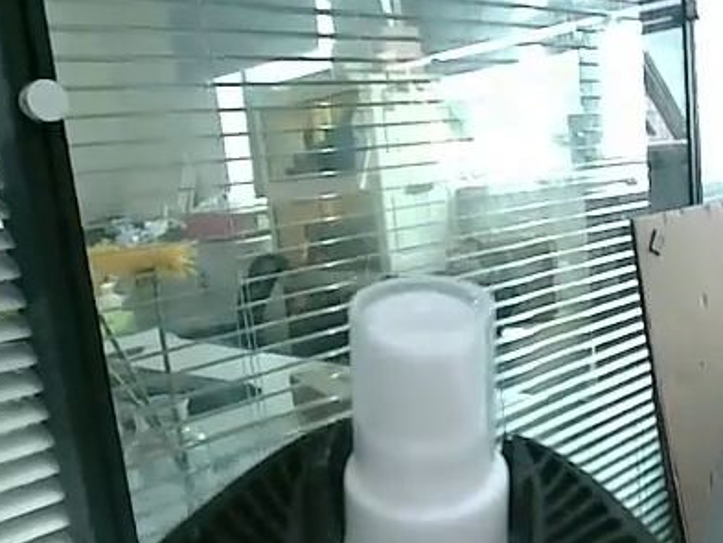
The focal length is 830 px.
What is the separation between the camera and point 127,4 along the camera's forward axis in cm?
70.4

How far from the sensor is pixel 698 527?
108.3cm

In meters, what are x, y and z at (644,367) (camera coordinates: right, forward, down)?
(0.402, 1.147, 0.136)

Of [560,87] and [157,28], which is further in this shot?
[560,87]

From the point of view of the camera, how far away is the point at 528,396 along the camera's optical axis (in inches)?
40.71

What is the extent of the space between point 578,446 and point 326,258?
477mm

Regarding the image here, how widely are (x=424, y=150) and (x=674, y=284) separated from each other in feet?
1.437

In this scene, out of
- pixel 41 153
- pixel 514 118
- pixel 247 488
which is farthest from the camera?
pixel 514 118

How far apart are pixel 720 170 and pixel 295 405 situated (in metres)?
0.799

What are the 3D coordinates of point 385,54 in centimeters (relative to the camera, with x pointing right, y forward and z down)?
(2.5, 86.9, -22.3)

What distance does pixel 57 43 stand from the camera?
668 millimetres

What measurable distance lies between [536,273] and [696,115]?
1.300ft

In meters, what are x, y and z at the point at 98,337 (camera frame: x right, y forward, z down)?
(-0.206, 0.672, 0.053)

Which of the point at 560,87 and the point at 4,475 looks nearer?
the point at 4,475

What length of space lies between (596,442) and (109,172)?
73.7cm

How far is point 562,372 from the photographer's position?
1065mm

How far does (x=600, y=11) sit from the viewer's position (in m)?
1.063

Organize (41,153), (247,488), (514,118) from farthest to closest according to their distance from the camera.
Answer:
(514,118)
(41,153)
(247,488)

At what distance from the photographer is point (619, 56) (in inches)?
42.99

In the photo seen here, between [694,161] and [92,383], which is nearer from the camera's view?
[92,383]

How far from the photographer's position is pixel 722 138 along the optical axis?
1245 mm

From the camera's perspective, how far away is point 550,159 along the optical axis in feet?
3.393

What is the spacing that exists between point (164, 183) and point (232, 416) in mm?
226
